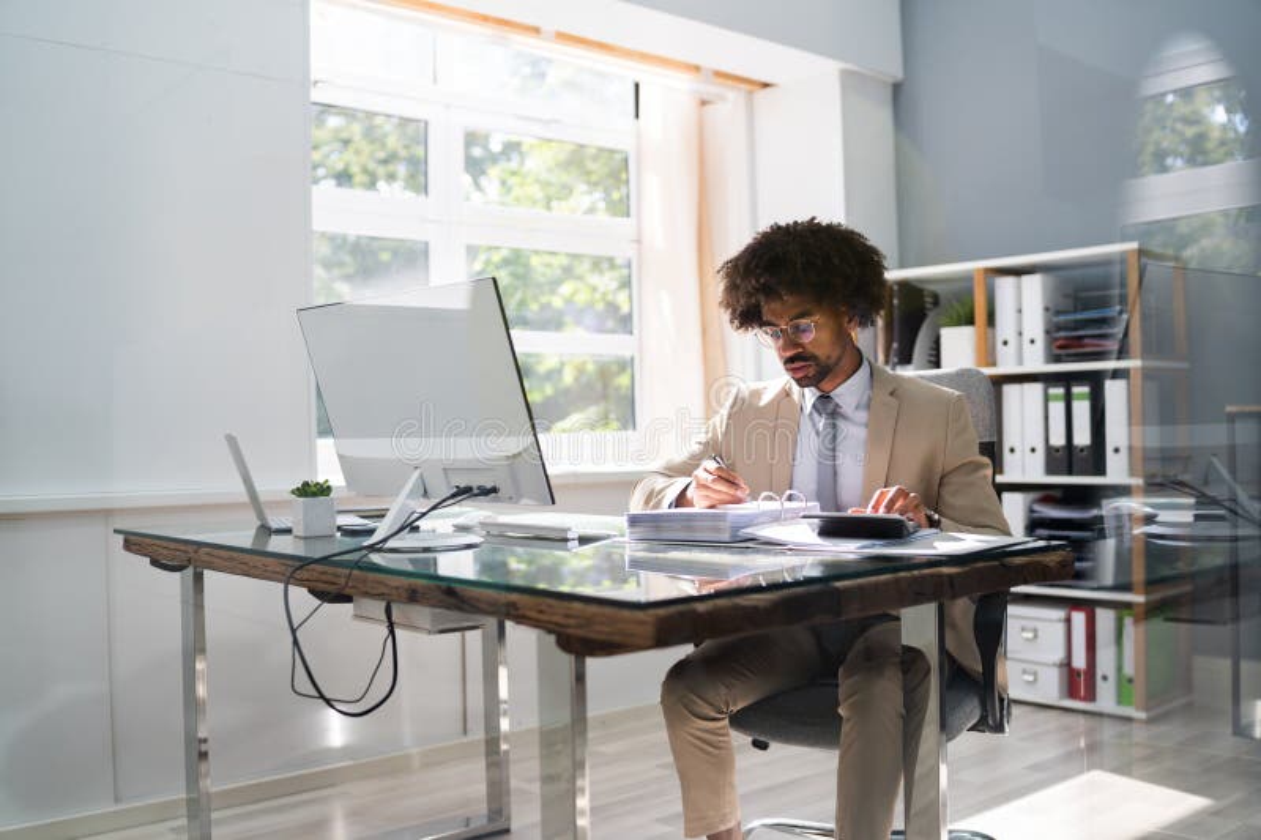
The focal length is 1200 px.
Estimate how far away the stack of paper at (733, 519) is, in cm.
183.3
